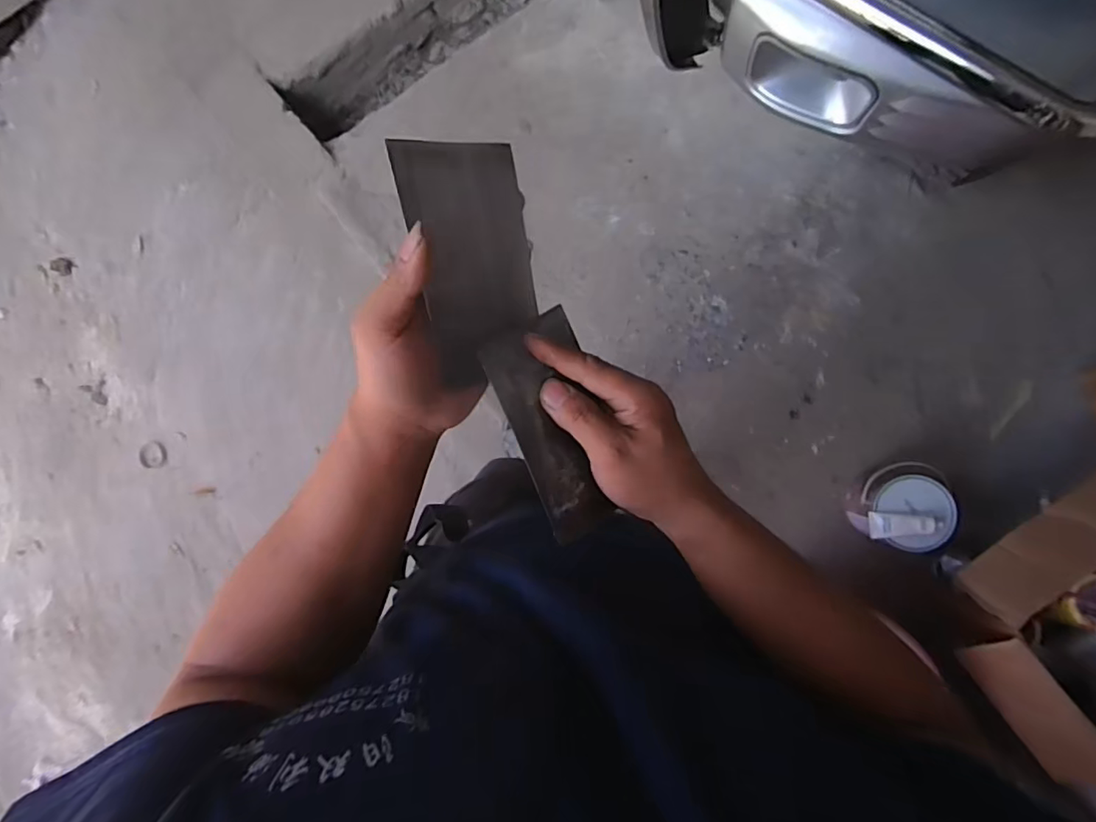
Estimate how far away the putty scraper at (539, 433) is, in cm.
35.3
